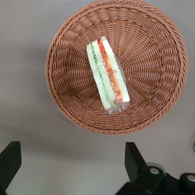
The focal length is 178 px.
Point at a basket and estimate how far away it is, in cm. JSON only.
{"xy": [154, 35], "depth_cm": 37.3}
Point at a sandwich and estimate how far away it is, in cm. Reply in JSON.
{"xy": [107, 76], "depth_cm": 32.5}
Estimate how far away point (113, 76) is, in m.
0.322
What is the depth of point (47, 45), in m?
0.410
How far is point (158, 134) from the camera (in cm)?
47.8
